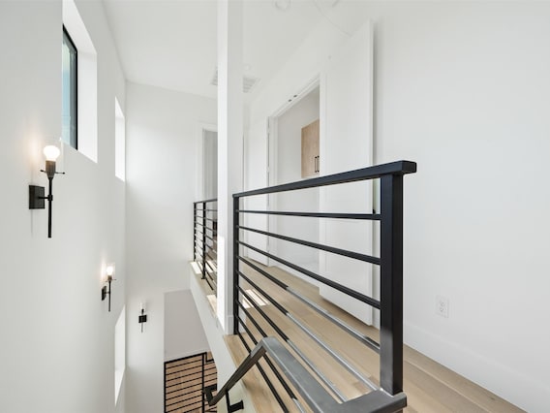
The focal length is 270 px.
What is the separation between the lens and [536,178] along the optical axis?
1.17 meters

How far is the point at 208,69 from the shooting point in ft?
12.1

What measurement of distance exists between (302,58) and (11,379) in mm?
3389

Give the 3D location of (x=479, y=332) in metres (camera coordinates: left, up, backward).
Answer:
(-1.09, -0.67, -1.38)

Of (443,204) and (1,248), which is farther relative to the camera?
(443,204)

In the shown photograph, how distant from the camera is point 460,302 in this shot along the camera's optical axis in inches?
58.3

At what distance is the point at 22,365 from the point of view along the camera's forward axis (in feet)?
4.07

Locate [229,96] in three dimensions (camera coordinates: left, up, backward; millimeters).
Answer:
(325, 805, -1972)

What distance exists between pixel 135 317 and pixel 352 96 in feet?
13.8

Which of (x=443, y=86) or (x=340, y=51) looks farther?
(x=340, y=51)

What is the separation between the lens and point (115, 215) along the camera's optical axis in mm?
3413

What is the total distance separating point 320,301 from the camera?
2.52 metres

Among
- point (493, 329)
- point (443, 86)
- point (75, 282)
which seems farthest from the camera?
point (75, 282)

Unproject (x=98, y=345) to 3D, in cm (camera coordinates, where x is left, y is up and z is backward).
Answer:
(164, -129, -256)

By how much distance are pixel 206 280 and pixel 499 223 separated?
290cm

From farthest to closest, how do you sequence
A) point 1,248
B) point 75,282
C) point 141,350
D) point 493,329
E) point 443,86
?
point 141,350
point 75,282
point 443,86
point 493,329
point 1,248

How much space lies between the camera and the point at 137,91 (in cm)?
419

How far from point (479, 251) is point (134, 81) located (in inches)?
187

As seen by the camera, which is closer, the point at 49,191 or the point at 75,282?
the point at 49,191

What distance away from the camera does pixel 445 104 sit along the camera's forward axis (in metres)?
1.55

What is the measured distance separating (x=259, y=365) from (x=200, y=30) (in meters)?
3.16

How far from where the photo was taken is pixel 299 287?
9.76 ft

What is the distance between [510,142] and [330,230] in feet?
4.71
